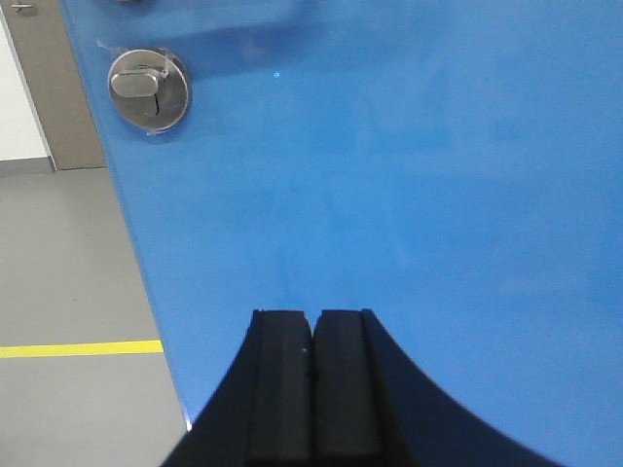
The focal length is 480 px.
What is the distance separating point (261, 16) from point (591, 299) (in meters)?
0.330

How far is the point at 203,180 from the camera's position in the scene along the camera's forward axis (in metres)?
0.356

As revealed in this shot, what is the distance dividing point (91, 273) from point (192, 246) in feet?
6.092

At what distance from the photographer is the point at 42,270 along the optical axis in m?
2.098

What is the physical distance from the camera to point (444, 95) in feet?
1.051

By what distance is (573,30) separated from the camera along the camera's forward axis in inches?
11.79

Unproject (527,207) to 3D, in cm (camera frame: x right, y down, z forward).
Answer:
(15.8, -0.7, 35.4)

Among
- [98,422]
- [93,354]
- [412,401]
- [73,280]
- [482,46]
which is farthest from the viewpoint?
[73,280]

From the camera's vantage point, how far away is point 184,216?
14.57 inches

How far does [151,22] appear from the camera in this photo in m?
0.308

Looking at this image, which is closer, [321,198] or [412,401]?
[412,401]

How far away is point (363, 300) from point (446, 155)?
0.137 meters

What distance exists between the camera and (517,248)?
0.370 meters

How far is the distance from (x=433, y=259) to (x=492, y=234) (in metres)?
0.047

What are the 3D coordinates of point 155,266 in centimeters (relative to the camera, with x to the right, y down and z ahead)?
(-12.6, 3.9, 39.3)

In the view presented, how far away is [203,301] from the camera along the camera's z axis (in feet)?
1.333

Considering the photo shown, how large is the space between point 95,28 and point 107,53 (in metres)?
0.016

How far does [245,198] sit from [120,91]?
0.365 feet

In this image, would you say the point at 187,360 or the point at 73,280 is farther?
the point at 73,280

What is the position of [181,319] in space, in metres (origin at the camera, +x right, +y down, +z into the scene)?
(-0.111, 0.088, 0.416)

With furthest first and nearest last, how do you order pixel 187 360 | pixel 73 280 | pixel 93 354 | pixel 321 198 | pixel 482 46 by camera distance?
pixel 73 280
pixel 93 354
pixel 187 360
pixel 321 198
pixel 482 46

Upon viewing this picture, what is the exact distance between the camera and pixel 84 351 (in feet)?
5.239

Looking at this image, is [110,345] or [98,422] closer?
[98,422]
